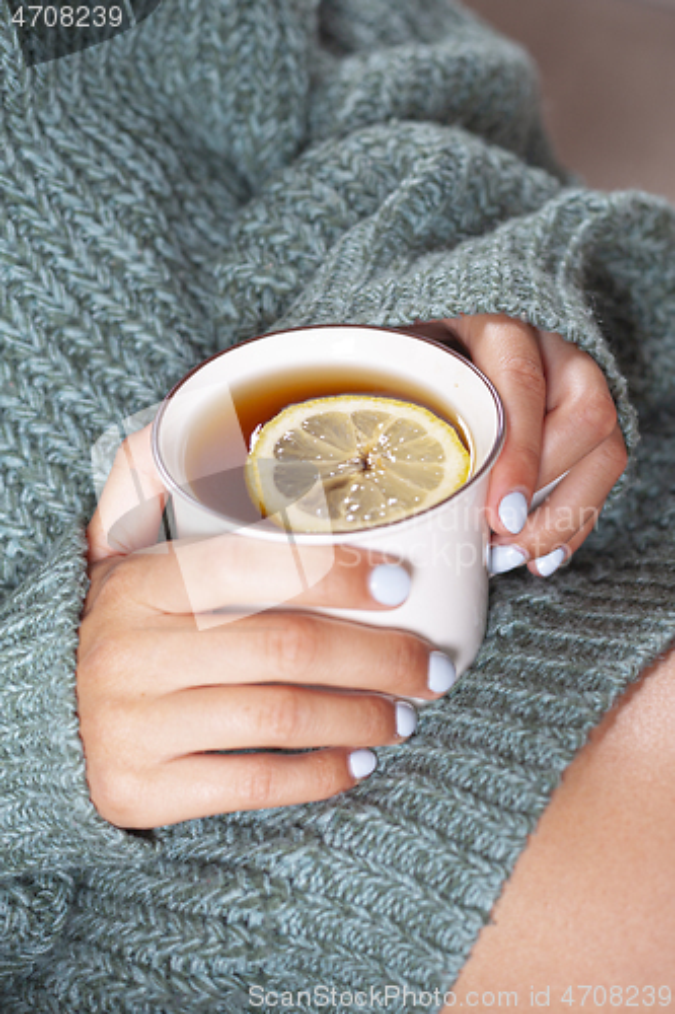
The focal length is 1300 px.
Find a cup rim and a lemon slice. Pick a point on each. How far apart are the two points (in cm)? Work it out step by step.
Cup rim: pixel (325, 536), depth: about 28.3 cm
Lemon slice: pixel (353, 463), depth: about 33.1 cm
Difference in the image plane: about 1.9 cm
Depth difference = 33.1 - 28.3 = 4.8 cm
Distance = sqrt(difference in the image plane^2 + depth difference^2) = sqrt(1.9^2 + 4.8^2) = 5.2 cm
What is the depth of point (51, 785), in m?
0.341
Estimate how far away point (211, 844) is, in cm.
36.0
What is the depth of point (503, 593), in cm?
40.0
